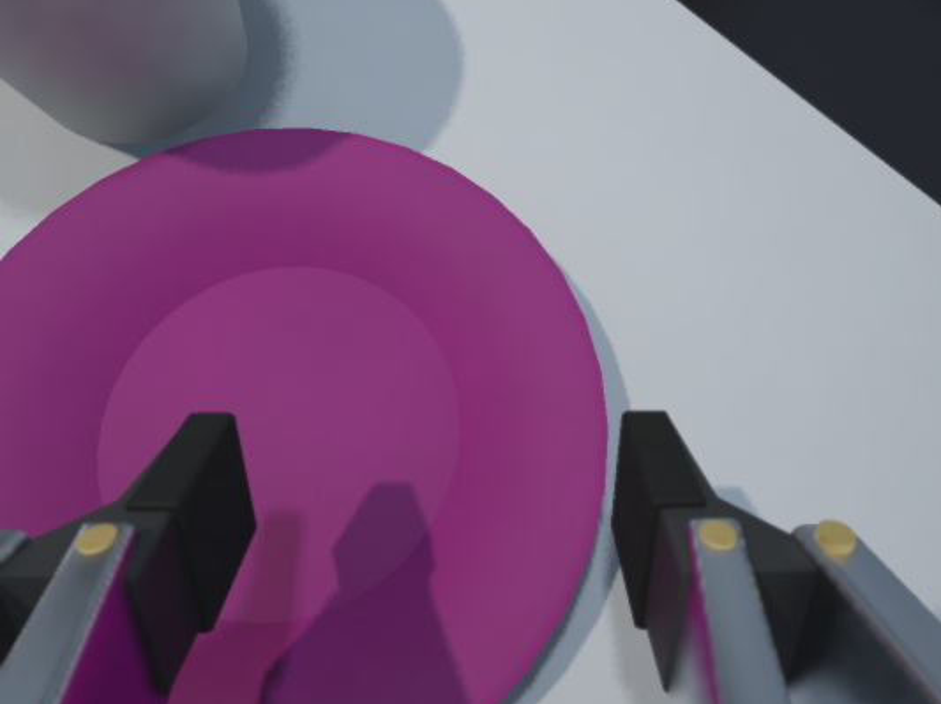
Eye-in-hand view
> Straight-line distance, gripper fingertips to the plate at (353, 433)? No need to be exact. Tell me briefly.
5 cm from the fingertips.
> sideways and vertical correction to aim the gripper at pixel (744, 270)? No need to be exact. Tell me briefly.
You'd go 8 cm to the right and 1 cm up.
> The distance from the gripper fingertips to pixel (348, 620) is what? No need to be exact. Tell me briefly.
Around 5 cm, I'd say.
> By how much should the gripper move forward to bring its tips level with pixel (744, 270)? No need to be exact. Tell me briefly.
Pixel (744, 270) is 8 cm ahead.
